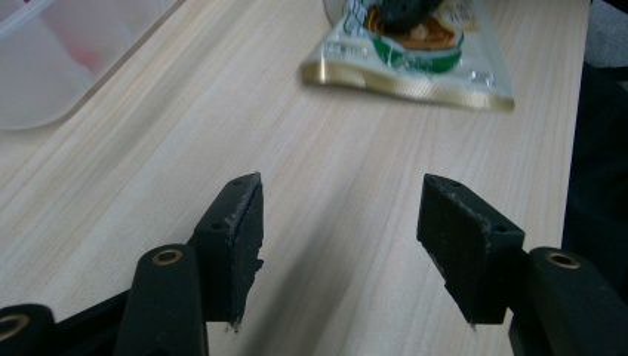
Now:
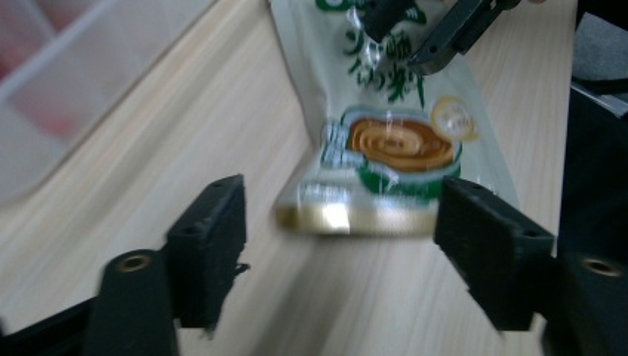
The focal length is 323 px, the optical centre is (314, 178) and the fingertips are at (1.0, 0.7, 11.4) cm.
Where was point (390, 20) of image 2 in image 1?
out of view
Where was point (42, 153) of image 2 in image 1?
[72, 81]
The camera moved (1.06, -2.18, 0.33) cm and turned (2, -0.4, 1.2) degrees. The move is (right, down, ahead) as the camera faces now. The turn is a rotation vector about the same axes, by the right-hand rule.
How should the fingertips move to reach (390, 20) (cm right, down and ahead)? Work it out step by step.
Same point in image 1: out of view, so can't triangulate
Depth ≈ 15.3 cm
Right of the camera = (x - centre x) · depth / focal length = (390 - 314) · 15.3 / 323 = 3.6 cm
Down from the camera = (y - centre y) · depth / focal length = (20 - 178) · 15.3 / 323 = -7.5 cm
Offset = (right, down, depth) - fingertips = (3.6, -7.5, 15.3) - (1.0, 0.7, 11.4) = (2.6, -8.2, 3.9) cm
If I closed now, would that point be between the fingertips? no
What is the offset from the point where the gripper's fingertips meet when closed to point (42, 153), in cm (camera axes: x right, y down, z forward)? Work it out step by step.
Same point in image 1: (72, 81)
Lens distortion: small
Corrected for the turn = (72, 81) rotated by (-2, 0.4, -1.2) degrees = (76, 99)
Disparity in y = 99 - 153 = -54 px
Pixels from centre = 99 - 178 = -79 px
Depth = (focal length · move down - pixels from centre · move ahead) / disparity = (323 · (-2.18) - (-79) · 0.33) / (-54) = (-704.14 - (-26.07)) / (-54) = -678.07 / (-54) = 12.6 cm
Right of the camera = (x - centre x) · depth / focal length = (42 - 314) · 12.6 / 323 = -10.6 cm
Down from the camera = (y - centre y) · depth / focal length = (153 - 178) · 12.6 / 323 = -1.0 cm
Offset = (right, down, depth) - fingertips = (-10.6, -1.0, 12.6) - (1.0, 0.7, 11.4) = (-11.6, -1.7, 1.2) cm
If I closed now, would that point be between the fingertips? no
